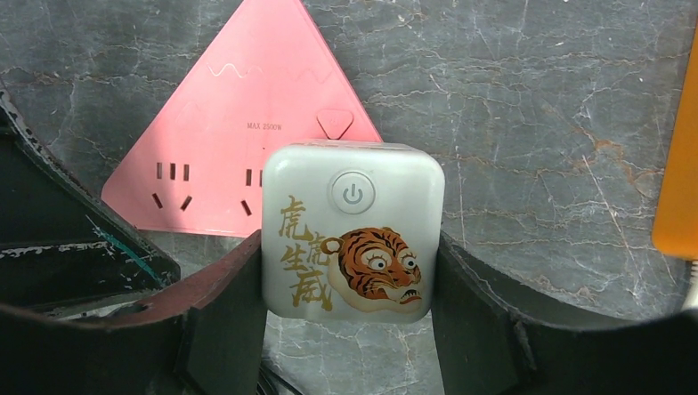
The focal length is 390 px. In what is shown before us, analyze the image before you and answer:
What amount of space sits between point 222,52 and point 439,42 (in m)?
0.121

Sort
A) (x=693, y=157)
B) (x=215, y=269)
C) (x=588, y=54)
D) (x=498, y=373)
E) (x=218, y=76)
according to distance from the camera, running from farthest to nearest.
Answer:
1. (x=588, y=54)
2. (x=693, y=157)
3. (x=218, y=76)
4. (x=215, y=269)
5. (x=498, y=373)

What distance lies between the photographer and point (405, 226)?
0.388 feet

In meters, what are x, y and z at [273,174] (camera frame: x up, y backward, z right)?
(0.007, -0.119, -0.023)

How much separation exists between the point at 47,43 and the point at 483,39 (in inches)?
9.79

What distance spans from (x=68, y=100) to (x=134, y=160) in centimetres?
8.1

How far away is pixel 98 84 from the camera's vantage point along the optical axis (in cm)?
21.6

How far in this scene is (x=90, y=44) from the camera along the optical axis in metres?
0.218

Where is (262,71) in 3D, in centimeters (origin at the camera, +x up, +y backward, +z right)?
(5.6, -17.0, -3.8)

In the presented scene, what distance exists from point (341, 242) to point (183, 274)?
0.126 metres

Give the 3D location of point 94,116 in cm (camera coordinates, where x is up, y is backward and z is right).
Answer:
(4.5, -21.5, -14.2)

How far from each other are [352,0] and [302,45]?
71 mm

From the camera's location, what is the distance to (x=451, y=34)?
21.8 centimetres

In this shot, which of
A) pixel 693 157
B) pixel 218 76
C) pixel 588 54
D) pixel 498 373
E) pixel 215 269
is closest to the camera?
pixel 498 373

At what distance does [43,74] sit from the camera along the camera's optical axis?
21.7cm

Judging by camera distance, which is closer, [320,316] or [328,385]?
[320,316]

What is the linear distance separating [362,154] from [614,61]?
18.9cm

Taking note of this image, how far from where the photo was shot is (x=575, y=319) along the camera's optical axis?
64mm

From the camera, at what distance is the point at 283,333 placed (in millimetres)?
205

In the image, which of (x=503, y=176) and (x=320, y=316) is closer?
(x=320, y=316)

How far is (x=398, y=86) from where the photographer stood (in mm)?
215

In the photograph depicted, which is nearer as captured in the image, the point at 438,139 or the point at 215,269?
the point at 215,269

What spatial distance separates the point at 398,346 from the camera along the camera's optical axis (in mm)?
204
